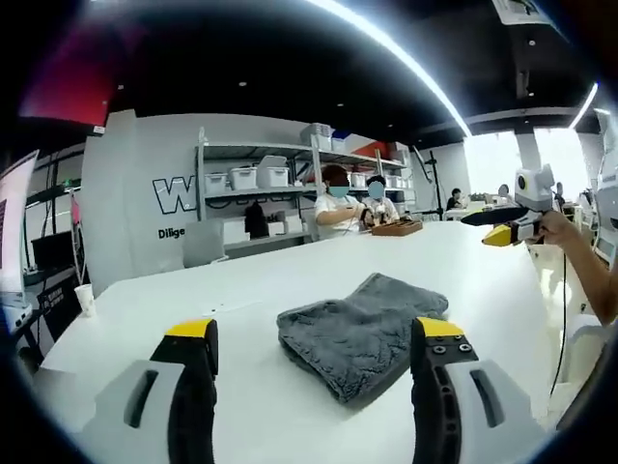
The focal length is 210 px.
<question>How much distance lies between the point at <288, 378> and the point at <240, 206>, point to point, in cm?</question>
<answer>274.3 centimeters</answer>
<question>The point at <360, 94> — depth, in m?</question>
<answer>2.697 meters</answer>
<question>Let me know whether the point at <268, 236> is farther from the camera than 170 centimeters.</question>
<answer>yes</answer>
